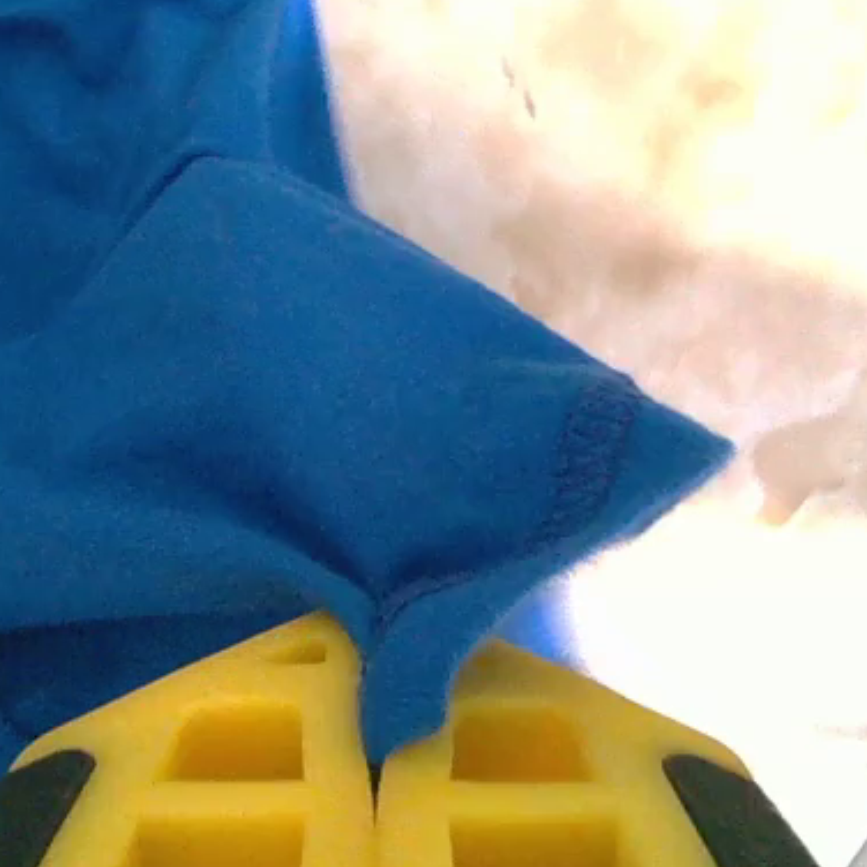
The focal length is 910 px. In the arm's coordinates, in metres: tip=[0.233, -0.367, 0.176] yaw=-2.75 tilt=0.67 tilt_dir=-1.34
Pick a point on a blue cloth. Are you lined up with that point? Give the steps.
Blue cloth: pixel (49, 79)
Going straight down, the gripper lands at: (300, 568)
Error right in the picture ≈ -0.078 m
Error up in the picture ≈ 0.144 m
Picture right, in the arm's axes = (cos(yaw), sin(yaw)) = (cos(-2.75), sin(-2.75)) = (-0.924, -0.382)
Picture up, in the arm's axes = (-sin(yaw), cos(yaw)) = (0.382, -0.924)
Move = error right · picture right + error up · picture up = -0.078 · (-0.924, -0.382) + 0.144 · (0.382, -0.924) = (0.127, -0.103) m
New position = tip + move = (0.233, -0.367) + (0.127, -0.103) = (0.360, -0.470) m
Length of the move = √(0.127² + (-0.103)²) = 0.164 m
Lined up (within 0.02 m)? 0.164 ≥ 0.02, so no
